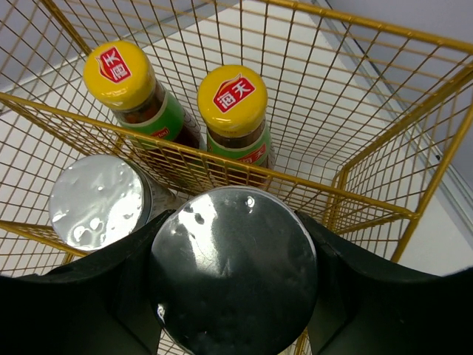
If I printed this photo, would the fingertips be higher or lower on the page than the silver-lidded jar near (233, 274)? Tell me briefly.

The fingertips are higher in the photo.

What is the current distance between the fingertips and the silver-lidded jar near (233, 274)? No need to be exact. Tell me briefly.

The gap from the gripper tips to the silver-lidded jar near (233, 274) is around 6 cm.

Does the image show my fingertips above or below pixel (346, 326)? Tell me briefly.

The fingertips appear above pixel (346, 326) in the image.

